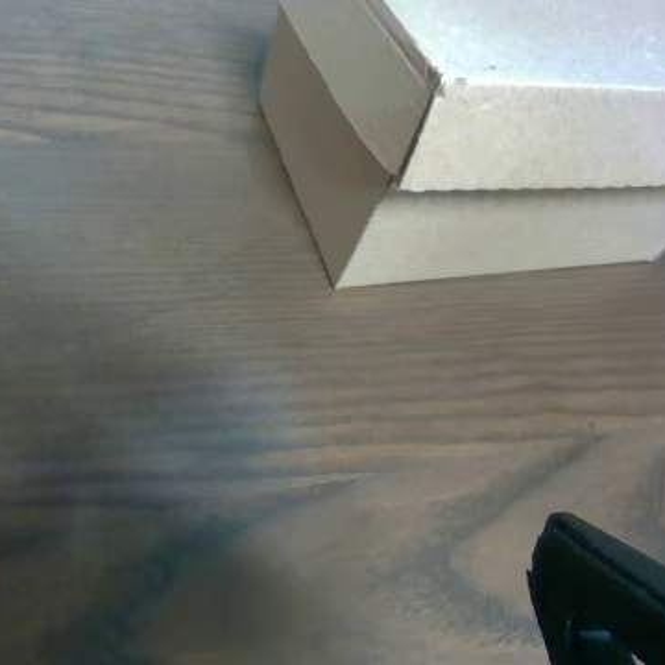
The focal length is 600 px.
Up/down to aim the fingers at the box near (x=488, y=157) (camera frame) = Up.
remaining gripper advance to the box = 138 mm.
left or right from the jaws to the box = Right.
